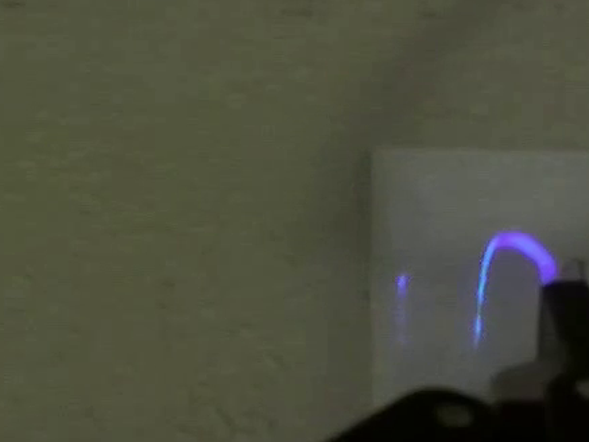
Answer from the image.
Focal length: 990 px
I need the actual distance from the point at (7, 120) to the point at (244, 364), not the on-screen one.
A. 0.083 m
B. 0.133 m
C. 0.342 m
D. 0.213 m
A
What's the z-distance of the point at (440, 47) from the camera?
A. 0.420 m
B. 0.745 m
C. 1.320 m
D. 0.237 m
D
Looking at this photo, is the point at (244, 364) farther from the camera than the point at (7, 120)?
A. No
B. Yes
A
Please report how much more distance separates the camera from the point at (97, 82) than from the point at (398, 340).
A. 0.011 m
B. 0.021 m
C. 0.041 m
C
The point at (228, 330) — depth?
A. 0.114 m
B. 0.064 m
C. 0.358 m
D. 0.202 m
D
